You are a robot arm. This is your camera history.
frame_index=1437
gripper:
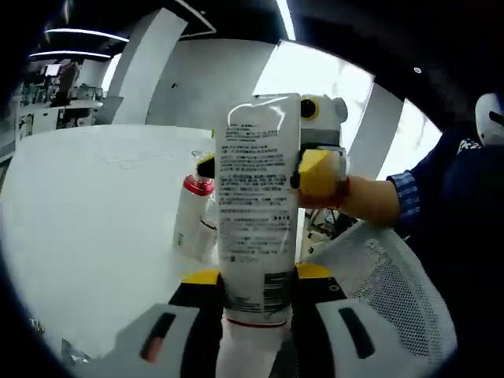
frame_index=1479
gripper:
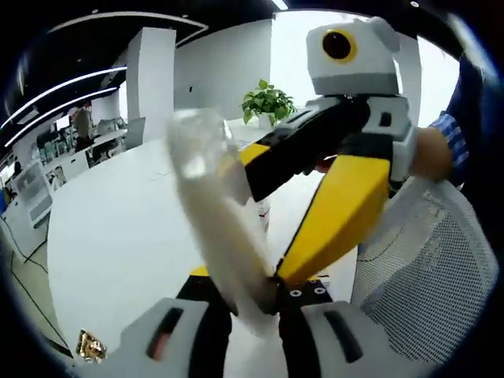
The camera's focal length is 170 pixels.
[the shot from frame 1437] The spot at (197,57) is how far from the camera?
258.1 cm.
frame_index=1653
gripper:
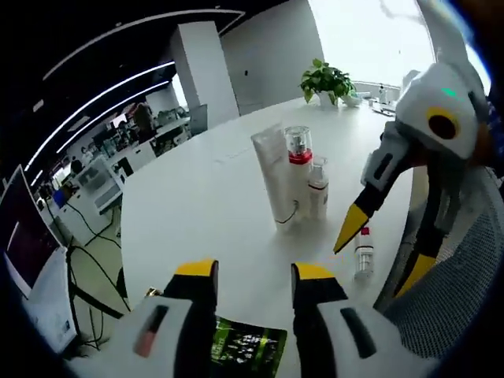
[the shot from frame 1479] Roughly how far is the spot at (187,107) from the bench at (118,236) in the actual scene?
382.6 cm.
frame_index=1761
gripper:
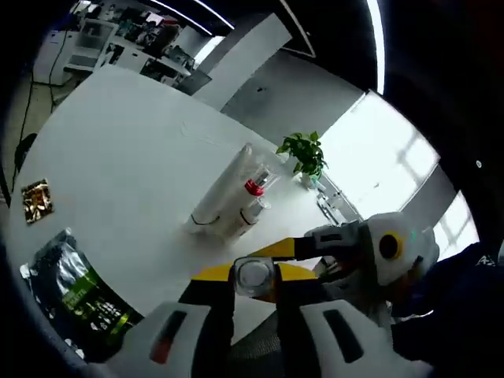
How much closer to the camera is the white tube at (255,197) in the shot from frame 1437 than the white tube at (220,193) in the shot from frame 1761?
14.1 cm.
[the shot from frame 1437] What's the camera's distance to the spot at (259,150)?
8.5 cm.
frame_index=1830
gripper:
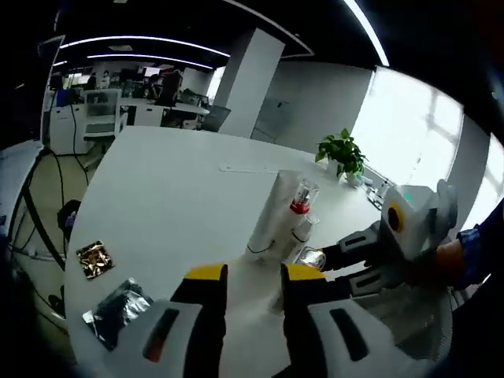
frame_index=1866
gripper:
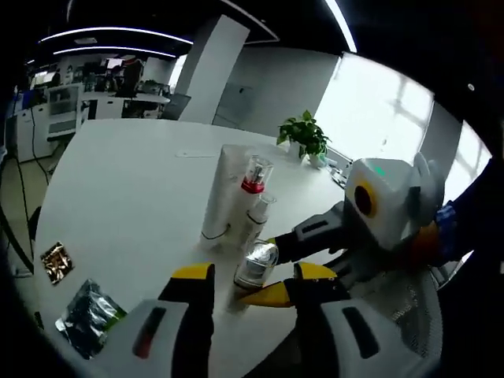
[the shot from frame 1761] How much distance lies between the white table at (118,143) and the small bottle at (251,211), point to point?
32.6 cm.
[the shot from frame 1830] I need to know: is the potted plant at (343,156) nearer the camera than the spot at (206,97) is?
Yes.
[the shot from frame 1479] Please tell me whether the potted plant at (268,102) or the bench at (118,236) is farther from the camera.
The potted plant.
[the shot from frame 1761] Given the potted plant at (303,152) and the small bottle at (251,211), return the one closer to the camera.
The small bottle.
